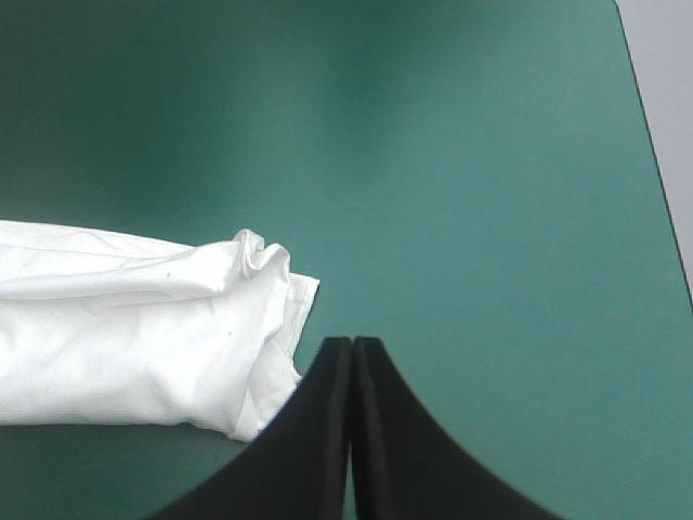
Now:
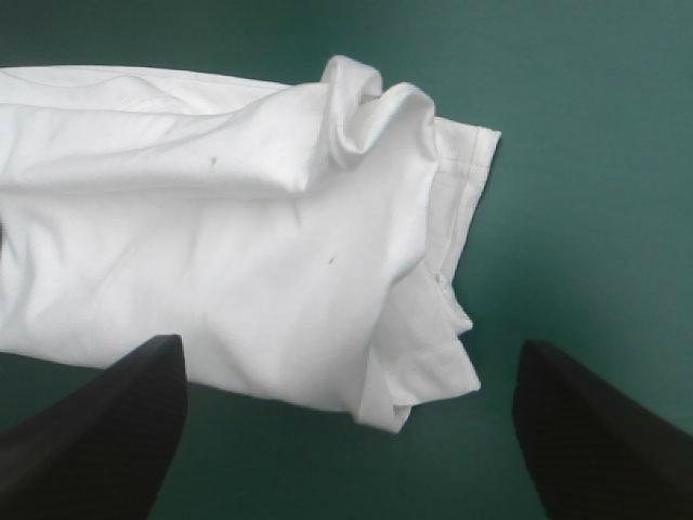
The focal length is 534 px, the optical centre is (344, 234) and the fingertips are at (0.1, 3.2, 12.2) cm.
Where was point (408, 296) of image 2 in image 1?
[268, 360]
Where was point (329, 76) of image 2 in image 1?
[240, 237]
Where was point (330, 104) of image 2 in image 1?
[243, 249]
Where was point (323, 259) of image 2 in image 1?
[225, 332]
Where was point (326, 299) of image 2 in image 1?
[222, 356]
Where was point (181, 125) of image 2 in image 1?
[132, 261]
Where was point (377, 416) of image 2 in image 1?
[246, 429]
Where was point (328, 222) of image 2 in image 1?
[230, 311]
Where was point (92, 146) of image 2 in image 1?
[57, 272]
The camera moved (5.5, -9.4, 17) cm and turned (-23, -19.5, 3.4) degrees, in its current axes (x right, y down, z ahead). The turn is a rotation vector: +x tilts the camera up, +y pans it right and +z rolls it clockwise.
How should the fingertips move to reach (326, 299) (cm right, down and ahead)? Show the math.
Same point in image 1: (222, 356)
Lens distortion: small
Corrected for the turn = (222, 356) rotated by (23, 19.5, -3.4) degrees = (410, 138)
Disparity in y = 138 - 299 = -161 px
Pixels from centre = 138 - 234 = -96 px
Depth = (focal length × move down - pixels from centre × move ahead) / disparity = (534 × (-9.4) - (-96) × 17) / (-161) = (-5019.6 - (-1632)) / (-161) = -3387.6 / (-161) = 21.0 cm
Right of the camera = (x - centre x) × depth / focal length = (326 - 344) × 21.0 / 534 = -0.7 cm
Down from the camera = (y - centre y) × depth / focal length = (299 - 234) × 21.0 / 534 = 2.6 cm
From the fingertips = (right, down, depth) - fingertips = (-0.7, 2.6, 21.0) - (0.1, 3.2, 12.2) = (-0.8, -0.6, 8.8) cm
Would closing now pinch that exact spot? no
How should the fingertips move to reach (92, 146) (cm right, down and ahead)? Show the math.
Same point in image 1: (57, 272)
Lens distortion: small
Corrected for the turn = (57, 272) rotated by (23, 19.5, -3.4) degrees = (252, 68)
Disparity in x = 252 - 92 = 160 px
Pixels from centre = 252 - 344 = -92 px
Depth = (focal length × move right - pixels from centre × move ahead) / disparity = (534 × 5.5 - (-92) × 17) / 160 = (2937 - (-1564)) / 160 = 4501 / 160 = 28.1 cm
Right of the camera ≈ -13.1 cm
Down from the camera ≈ -4.6 cm
From the fingertips = (right, down, depth) - fingertips = (-13.1, -4.6, 28.1) - (0.1, 3.2, 12.2) = (-13.2, -7.8, 15.9) cm
Would closing now pinch that exact spot? no
